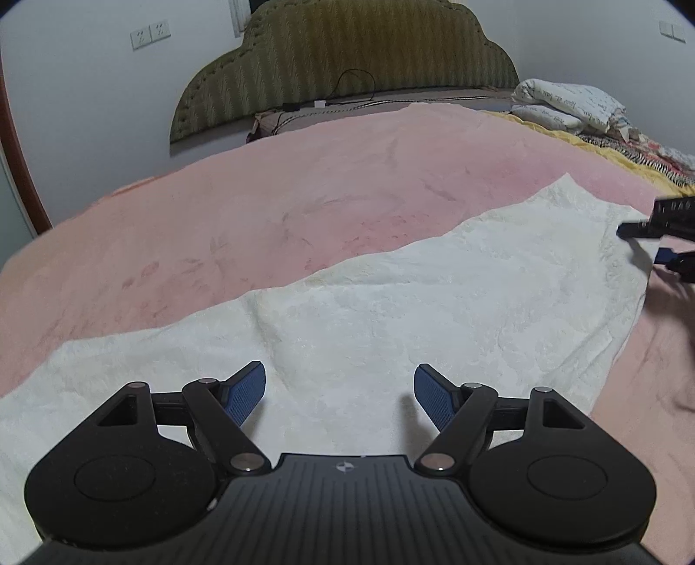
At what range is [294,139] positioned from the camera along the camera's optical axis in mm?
649

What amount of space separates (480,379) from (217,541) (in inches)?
7.05

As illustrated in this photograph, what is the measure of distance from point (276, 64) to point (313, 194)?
1196 millimetres

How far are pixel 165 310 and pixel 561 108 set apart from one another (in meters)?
1.142

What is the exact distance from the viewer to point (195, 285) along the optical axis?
28.3 cm

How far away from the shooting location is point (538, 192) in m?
0.356

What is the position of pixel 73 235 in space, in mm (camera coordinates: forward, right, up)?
(445, -516, 111)

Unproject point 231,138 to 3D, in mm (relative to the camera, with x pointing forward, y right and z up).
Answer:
(1295, -524, 713)

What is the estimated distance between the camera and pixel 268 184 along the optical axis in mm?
455

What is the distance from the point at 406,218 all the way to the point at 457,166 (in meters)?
0.182

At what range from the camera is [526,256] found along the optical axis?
0.259m

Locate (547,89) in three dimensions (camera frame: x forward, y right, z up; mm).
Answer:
(747, 655, 666)

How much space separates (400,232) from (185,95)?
132.8 cm

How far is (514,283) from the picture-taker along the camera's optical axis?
23.8 centimetres

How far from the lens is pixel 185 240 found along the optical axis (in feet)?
1.173

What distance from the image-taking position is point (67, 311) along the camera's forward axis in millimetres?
269

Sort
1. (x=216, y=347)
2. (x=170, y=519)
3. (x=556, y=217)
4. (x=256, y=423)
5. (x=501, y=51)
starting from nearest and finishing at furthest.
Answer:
1. (x=170, y=519)
2. (x=256, y=423)
3. (x=216, y=347)
4. (x=556, y=217)
5. (x=501, y=51)

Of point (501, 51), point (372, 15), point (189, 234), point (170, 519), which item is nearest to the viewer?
point (170, 519)

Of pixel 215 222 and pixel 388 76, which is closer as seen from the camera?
pixel 215 222

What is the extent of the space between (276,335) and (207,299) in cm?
8.5

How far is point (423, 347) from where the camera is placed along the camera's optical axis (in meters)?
0.207

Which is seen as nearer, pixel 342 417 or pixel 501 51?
pixel 342 417

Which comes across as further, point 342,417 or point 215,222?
point 215,222
